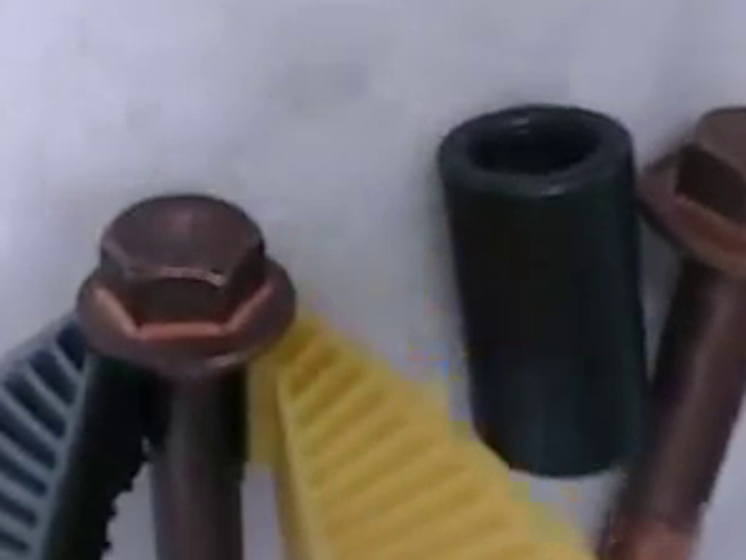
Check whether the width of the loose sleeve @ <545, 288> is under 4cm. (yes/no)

yes

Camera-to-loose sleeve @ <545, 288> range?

10.6cm

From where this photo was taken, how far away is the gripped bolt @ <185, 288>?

9.8cm

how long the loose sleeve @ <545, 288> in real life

3.8cm

